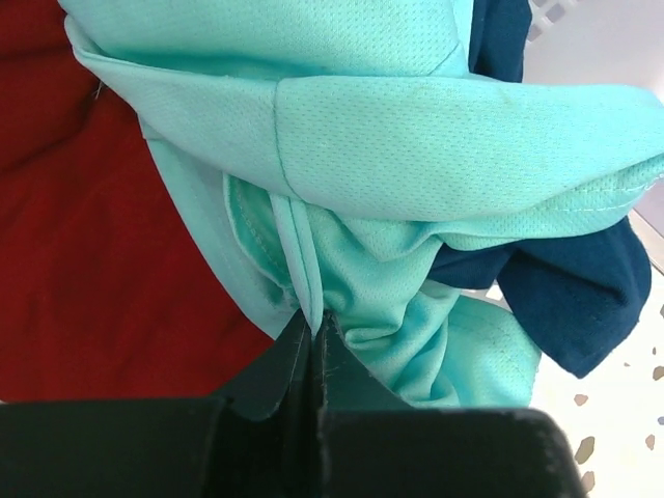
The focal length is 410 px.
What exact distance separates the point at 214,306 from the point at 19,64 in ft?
0.377

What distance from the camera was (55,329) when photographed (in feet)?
0.527

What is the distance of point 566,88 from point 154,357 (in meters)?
0.175

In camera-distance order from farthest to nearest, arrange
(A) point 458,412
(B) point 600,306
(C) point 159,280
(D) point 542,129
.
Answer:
1. (C) point 159,280
2. (B) point 600,306
3. (D) point 542,129
4. (A) point 458,412

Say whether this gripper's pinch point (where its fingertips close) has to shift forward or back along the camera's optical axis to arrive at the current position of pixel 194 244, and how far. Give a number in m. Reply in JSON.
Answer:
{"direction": "forward", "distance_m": 0.024}

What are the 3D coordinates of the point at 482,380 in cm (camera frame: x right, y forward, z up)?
(4.8, 13.4, -4.3)

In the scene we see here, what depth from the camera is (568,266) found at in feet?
0.414

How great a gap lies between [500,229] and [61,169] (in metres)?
0.172

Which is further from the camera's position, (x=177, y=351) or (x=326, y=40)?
(x=177, y=351)

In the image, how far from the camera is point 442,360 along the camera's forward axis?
0.147 m

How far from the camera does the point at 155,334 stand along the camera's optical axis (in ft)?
0.553

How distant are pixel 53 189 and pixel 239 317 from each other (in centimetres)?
9.2

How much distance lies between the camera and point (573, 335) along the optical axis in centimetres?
12.6

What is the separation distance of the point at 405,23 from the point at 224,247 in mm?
109

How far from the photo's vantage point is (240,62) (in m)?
0.108

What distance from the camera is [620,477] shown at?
276mm

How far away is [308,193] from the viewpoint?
11.3 centimetres

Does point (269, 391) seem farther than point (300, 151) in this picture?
No

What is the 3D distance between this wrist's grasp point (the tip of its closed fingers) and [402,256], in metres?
0.043

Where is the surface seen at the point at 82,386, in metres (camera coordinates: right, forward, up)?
(-0.105, 0.165, -0.055)

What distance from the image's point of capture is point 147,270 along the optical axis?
0.168m

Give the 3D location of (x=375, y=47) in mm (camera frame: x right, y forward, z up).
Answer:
(8, 94, 48)

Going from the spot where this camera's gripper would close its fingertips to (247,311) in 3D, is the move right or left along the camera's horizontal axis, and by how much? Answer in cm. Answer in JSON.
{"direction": "left", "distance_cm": 3.1}

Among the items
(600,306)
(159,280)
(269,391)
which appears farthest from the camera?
(159,280)

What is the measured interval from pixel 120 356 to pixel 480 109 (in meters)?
0.162

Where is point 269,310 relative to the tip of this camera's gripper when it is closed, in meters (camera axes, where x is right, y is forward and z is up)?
(-0.019, 0.013, 0.001)

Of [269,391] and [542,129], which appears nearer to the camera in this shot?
[269,391]
